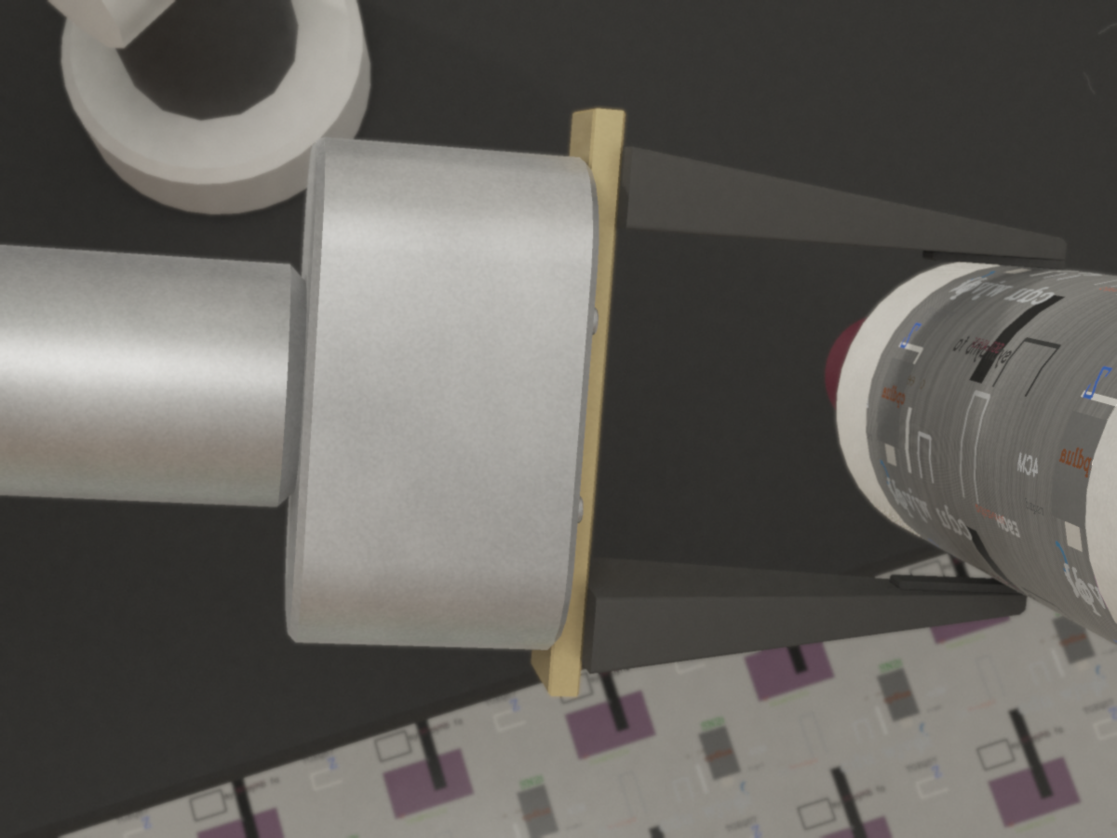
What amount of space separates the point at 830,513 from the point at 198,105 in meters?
0.25

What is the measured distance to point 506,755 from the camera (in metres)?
1.44

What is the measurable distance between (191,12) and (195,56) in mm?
27

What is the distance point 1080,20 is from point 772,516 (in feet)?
0.73

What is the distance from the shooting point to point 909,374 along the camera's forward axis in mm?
347

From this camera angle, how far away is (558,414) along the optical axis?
0.31 m

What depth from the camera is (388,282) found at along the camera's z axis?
0.983ft

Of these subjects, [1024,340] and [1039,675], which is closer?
[1024,340]

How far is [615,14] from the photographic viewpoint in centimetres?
65.3

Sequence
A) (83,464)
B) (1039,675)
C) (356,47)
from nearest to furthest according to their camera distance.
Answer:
(83,464) → (356,47) → (1039,675)

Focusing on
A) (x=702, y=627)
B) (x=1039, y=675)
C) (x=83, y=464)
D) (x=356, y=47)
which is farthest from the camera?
(x=1039, y=675)

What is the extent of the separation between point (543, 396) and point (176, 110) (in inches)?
13.19

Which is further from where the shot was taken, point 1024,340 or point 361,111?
point 361,111

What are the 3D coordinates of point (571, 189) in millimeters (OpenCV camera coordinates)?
(2, -40, 308)

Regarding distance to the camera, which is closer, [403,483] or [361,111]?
[403,483]

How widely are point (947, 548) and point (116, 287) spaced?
169 millimetres

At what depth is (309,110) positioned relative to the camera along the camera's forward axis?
1.983 feet

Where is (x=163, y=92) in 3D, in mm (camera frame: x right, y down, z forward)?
(-131, -109, 588)

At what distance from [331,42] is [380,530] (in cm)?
34.4

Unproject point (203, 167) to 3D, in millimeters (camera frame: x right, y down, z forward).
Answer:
(-120, -85, 599)

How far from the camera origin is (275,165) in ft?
1.98

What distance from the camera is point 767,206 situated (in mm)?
322

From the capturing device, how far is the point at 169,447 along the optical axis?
0.998 ft
